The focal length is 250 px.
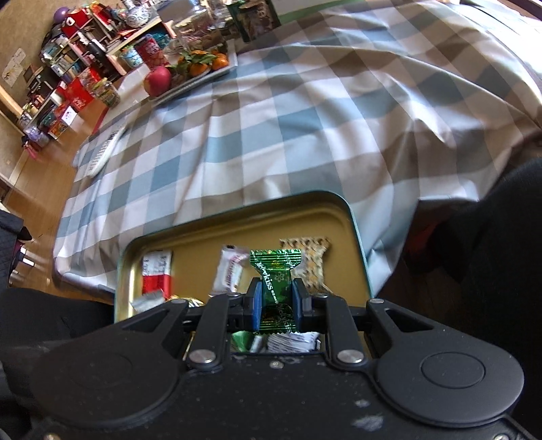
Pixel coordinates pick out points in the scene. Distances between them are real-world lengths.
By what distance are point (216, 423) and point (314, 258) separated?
0.21 metres

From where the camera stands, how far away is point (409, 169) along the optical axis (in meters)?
0.28

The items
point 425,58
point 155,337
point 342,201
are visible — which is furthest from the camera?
point 425,58

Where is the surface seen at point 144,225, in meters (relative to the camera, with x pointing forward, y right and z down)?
(0.369, -0.218, 0.006)

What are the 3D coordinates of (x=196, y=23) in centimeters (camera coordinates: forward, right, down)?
(61.3, -27.1, -65.5)

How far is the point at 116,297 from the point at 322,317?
297 millimetres

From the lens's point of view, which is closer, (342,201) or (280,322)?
(280,322)

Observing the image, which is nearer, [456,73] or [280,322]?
[280,322]

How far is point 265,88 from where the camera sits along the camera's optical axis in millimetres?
438

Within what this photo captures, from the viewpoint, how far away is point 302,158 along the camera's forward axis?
32.8 cm

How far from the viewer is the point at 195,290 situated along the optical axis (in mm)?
283

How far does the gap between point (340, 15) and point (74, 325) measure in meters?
0.81

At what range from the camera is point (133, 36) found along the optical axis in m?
1.64

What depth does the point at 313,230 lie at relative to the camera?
274mm

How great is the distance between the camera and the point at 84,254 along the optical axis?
0.40 m

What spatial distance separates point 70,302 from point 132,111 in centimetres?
57.0

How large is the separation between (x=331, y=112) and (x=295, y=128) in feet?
0.20

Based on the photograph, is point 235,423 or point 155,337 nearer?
point 235,423

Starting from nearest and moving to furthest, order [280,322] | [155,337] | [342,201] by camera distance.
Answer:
1. [155,337]
2. [280,322]
3. [342,201]

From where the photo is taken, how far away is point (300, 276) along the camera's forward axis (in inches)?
9.25

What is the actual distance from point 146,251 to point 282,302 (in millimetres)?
265

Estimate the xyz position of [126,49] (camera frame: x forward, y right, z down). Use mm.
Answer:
(1733, -1519, -1717)

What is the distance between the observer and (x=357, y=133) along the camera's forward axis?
0.32 metres
